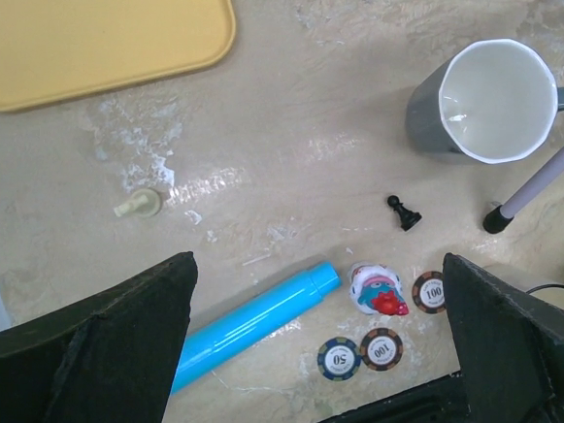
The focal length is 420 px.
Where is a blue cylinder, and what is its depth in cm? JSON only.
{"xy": [279, 306], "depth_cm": 34.0}
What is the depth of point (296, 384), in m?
0.373
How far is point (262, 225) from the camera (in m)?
0.363
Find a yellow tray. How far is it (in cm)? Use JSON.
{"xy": [61, 27], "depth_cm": 33.3}
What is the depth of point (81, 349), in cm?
8.0
